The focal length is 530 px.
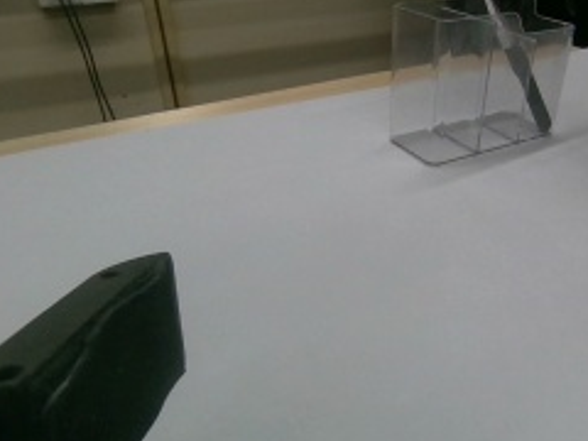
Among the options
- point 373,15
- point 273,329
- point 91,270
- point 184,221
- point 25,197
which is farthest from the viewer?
point 373,15

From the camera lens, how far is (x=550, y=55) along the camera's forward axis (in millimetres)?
363

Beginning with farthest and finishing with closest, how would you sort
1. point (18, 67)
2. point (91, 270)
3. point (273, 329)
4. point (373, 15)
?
point (373, 15) > point (18, 67) > point (91, 270) > point (273, 329)

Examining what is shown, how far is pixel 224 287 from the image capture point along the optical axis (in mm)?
272

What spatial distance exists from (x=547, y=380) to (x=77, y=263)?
24.0cm

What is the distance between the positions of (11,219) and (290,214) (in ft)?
0.540

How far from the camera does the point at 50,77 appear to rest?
1.390m

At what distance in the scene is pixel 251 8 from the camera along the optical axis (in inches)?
60.36

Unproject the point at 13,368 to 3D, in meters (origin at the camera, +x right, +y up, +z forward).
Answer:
(-0.031, -0.017, 0.063)

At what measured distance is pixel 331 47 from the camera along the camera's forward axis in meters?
1.692

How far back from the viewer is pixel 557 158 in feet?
1.215

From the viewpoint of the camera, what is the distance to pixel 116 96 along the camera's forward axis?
1.484 metres

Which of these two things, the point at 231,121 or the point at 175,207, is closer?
the point at 175,207

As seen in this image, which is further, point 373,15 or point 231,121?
point 373,15

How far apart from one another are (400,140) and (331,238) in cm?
13.1

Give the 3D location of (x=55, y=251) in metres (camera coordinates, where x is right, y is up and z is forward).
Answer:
(-0.127, -0.017, 0.309)

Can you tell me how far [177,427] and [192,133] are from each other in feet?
0.923

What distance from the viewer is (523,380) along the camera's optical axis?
20.4 centimetres

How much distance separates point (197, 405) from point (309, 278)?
88 millimetres

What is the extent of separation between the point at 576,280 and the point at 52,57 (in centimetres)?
139.0

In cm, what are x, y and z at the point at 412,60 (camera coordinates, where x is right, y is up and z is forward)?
(8.1, 10.9, 35.7)

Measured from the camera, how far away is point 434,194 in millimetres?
337
